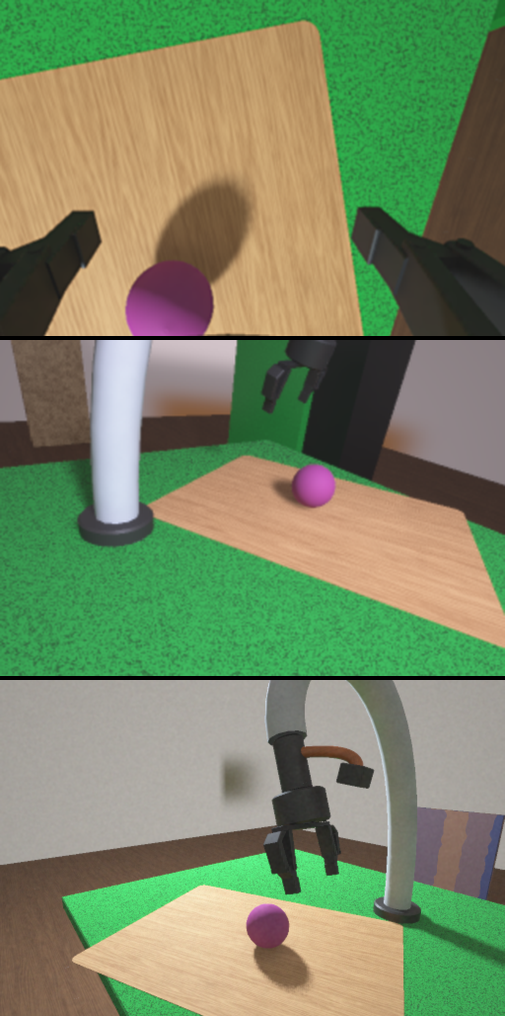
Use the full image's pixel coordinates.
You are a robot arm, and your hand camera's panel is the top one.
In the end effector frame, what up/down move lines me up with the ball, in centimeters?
9.9 cm down.
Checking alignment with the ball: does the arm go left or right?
Left.
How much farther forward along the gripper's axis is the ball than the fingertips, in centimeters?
Roughly 4.8 cm.
